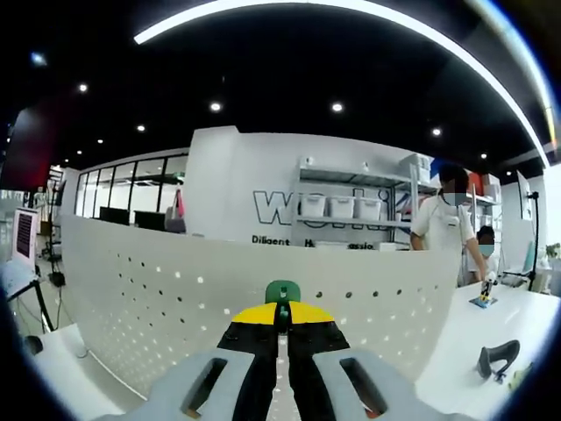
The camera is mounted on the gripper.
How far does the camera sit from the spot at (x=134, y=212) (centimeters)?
Around 290.1 cm.
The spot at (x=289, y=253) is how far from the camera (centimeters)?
14.5 cm from the camera.
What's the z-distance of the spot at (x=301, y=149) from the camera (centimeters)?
Approximately 258.6 cm.
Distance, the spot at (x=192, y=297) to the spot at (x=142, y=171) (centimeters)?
I get 458.5 cm.
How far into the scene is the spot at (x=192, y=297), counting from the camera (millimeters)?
148 mm, roughly.
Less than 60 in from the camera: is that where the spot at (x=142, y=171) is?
No
